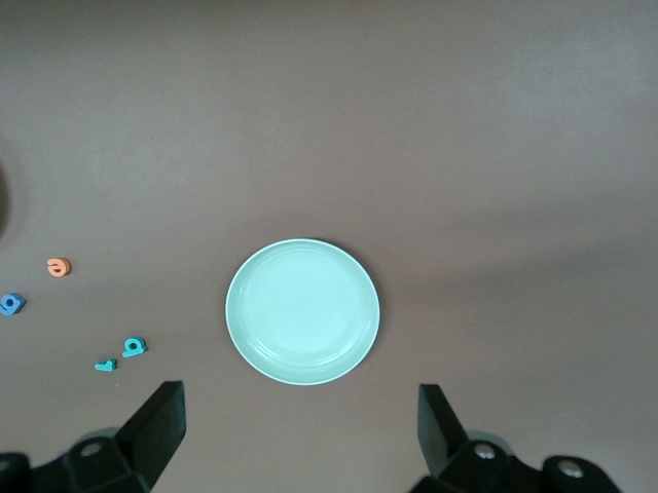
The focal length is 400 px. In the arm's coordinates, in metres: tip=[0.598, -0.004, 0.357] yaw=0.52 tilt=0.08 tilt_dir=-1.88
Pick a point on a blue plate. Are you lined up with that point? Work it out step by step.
Blue plate: at (302, 303)
Where the gripper would land: (335, 250)
Error right in the picture ≈ -0.045 m
Error up in the picture ≈ -0.075 m
Picture right, in the arm's axes = (cos(yaw), sin(yaw)) = (cos(0.52), sin(0.52)) = (0.868, 0.497)
Picture up, in the arm's axes = (-sin(yaw), cos(yaw)) = (-0.497, 0.868)
Move = error right × picture right + error up × picture up = -0.045 × (0.868, 0.497) + (-0.075) × (-0.497, 0.868) = (-0.002, -0.087) m
Target = tip + move = (0.598, -0.004) + (-0.002, -0.087) = (0.596, -0.091) m
Length of the move = √((-0.002)² + (-0.087)²) = 0.087 m
Lined up (within 0.02 m)? 0.087 ≥ 0.02, so no
